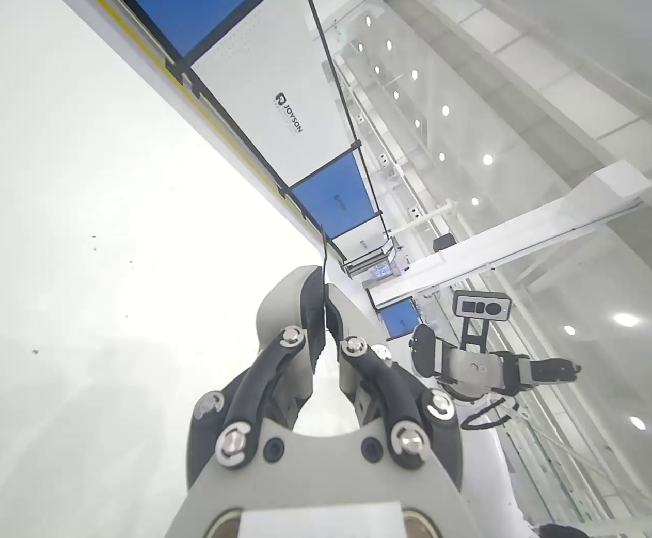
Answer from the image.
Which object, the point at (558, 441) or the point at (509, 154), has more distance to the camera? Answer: The point at (558, 441)
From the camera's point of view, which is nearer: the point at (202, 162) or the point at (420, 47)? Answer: The point at (202, 162)
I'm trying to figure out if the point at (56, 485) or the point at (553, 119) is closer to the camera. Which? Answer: The point at (56, 485)
